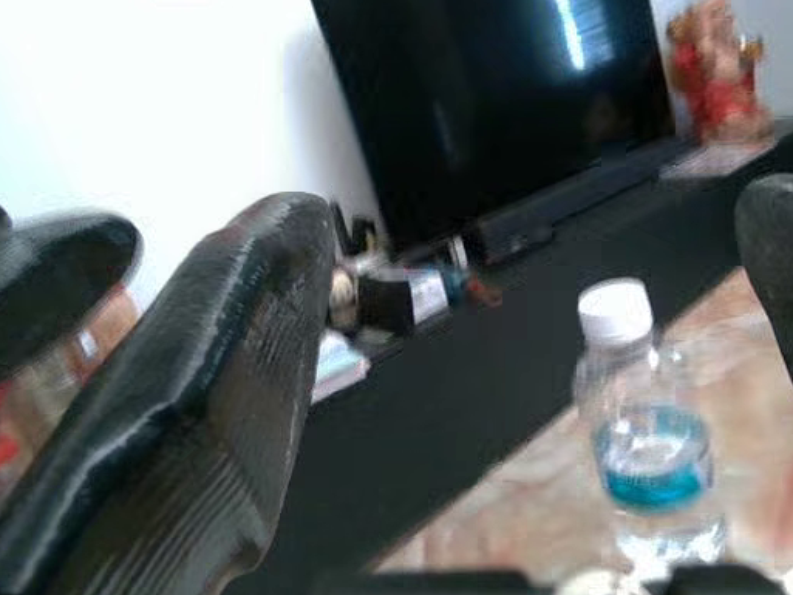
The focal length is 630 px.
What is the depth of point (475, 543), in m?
0.343
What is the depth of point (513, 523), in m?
0.350
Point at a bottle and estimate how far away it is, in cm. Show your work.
Position in the image: (651, 447)
Opposite edges: (590, 442), (692, 411)
Size in the image = √((692 − 590)² + (442 − 411)²) = 107 px
True size ≈ 4.6 cm
Depth = focal length × true size / size in the image = 630 × 4.6 / 107 = 27.1 cm
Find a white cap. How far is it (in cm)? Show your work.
Position in the image: (612, 308)
Opposite edges: (580, 321), (649, 304)
Size in the image = √((649 − 580)² + (321 − 304)²) = 71 px
True size ≈ 3.0 cm
Depth = focal length × true size / size in the image = 630 × 3.0 / 71 = 26.6 cm
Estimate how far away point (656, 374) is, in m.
0.262
